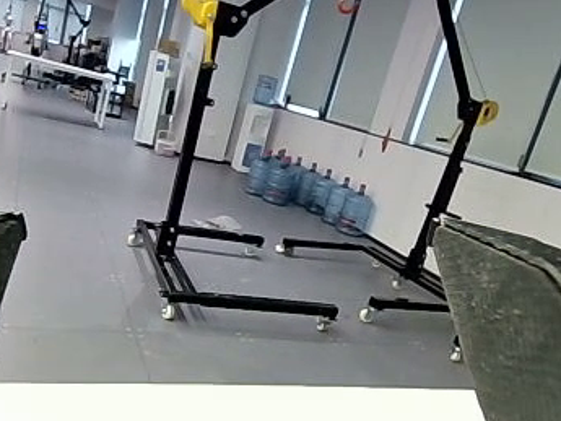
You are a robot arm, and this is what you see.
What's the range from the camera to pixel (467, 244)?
around 8.9 cm
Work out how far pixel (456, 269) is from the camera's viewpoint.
around 9.3 cm
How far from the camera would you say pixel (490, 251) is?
around 8.3 cm
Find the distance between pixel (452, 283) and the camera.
around 9.5 cm
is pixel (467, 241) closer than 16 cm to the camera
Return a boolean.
true
